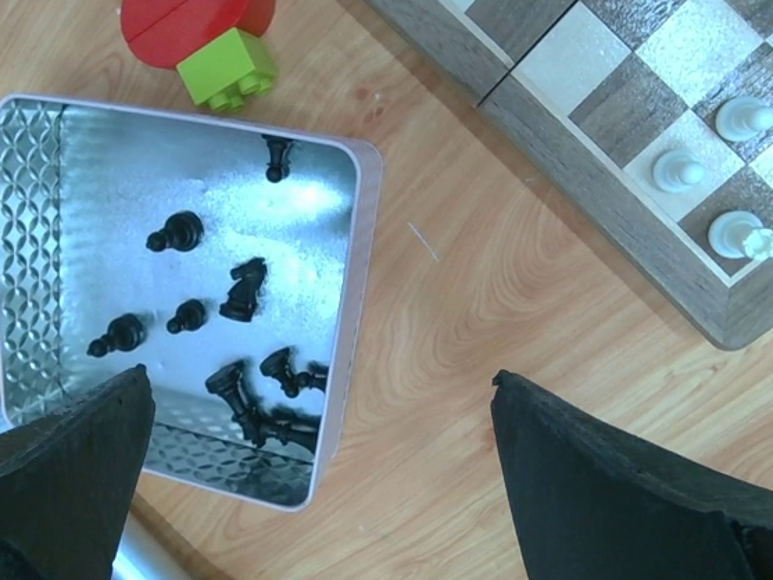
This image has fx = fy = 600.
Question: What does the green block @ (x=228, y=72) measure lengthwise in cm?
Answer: 3.9 centimetres

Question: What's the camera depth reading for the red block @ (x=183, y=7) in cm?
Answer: 25.0 centimetres

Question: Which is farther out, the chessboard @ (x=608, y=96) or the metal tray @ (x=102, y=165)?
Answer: the metal tray

